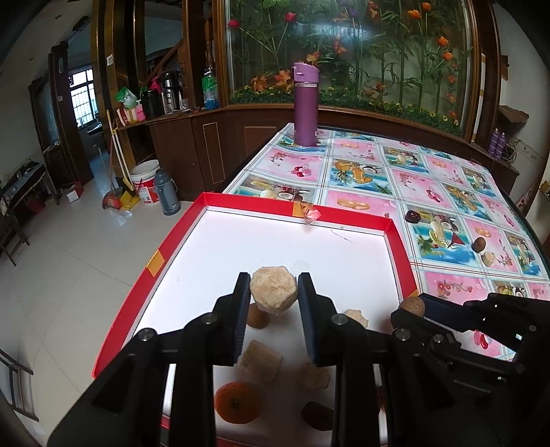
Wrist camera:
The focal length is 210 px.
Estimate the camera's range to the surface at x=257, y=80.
116.5 centimeters

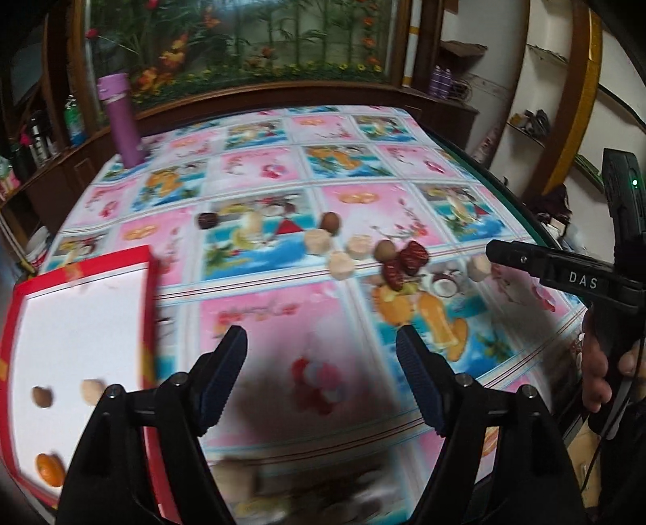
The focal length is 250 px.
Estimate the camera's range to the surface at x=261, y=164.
35.8 centimeters

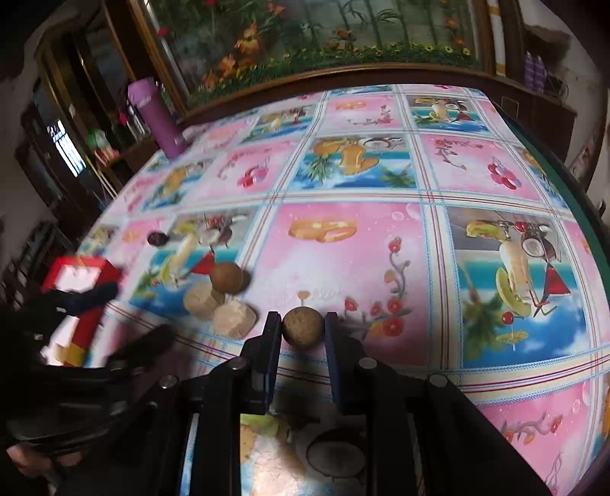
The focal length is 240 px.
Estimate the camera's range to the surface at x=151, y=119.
37.5 centimeters

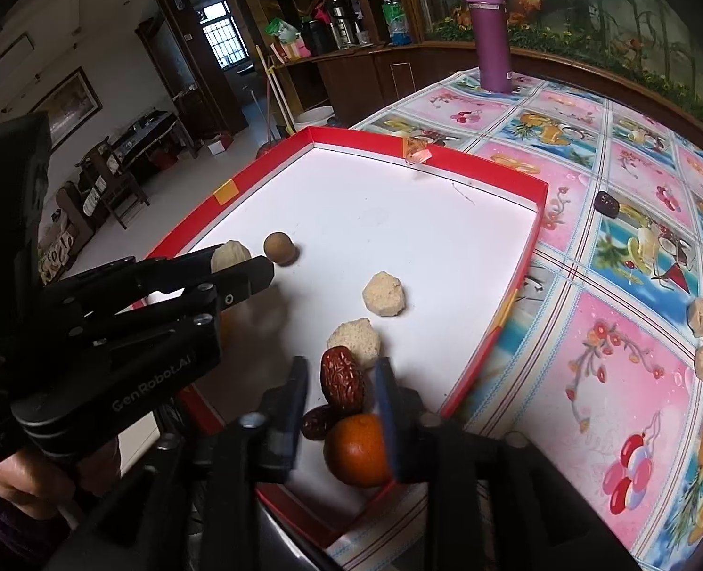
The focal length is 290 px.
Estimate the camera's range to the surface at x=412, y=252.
19.1 centimeters

